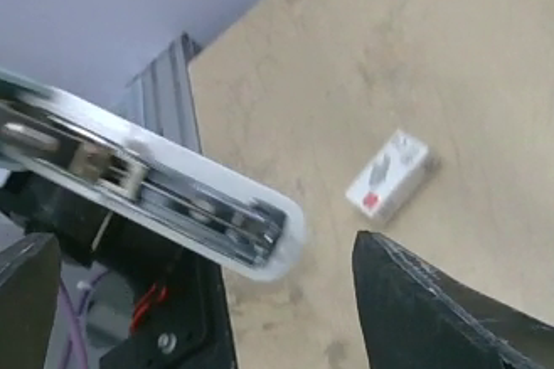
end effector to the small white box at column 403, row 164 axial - 174 millimetres.
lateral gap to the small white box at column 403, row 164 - 118 millimetres to the right.
